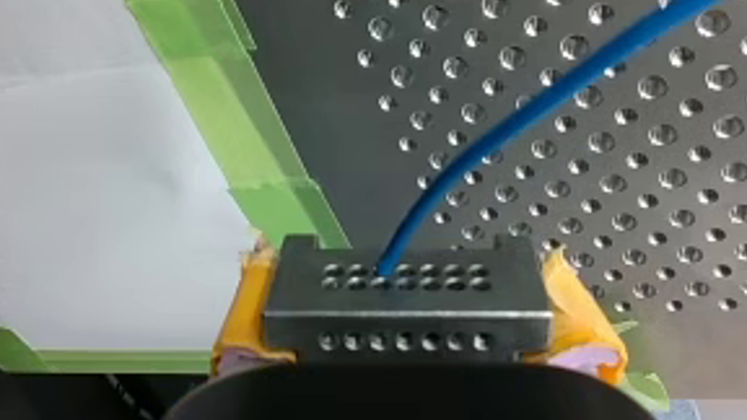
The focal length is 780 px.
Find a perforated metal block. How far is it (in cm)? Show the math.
Location: (460, 309)
Endpoints: (268, 298), (548, 302)
Apparent span = √((548 − 268)² + (302 − 298)²) = 280 px
True span ≈ 3.8 cm
Depth = focal length × true span ÷ apparent span = 780 × 3.8 ÷ 280 = 10.6 cm
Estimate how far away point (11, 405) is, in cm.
72.0
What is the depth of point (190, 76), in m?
0.300
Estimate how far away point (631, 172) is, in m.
0.276
